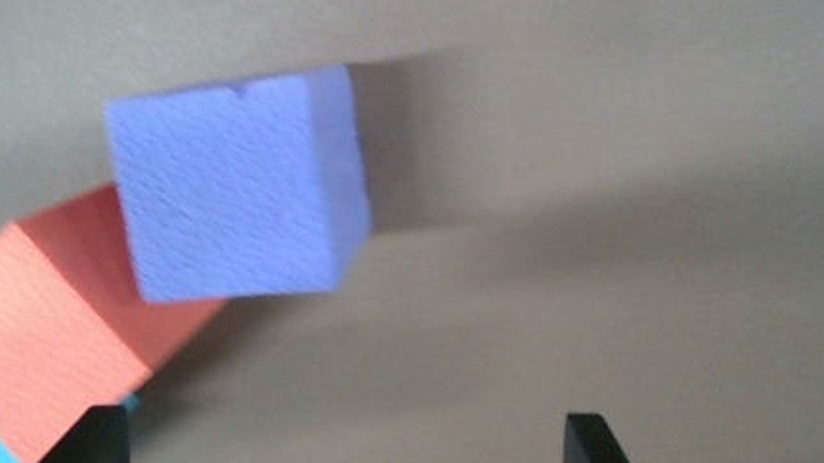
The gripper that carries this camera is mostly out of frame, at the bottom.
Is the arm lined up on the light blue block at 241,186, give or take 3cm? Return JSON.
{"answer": false}
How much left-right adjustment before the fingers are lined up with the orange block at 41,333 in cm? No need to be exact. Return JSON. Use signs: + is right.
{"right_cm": -9}
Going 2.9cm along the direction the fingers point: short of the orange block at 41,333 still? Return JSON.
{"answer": true}
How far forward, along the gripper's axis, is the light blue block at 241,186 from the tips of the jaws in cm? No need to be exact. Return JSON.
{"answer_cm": 4}
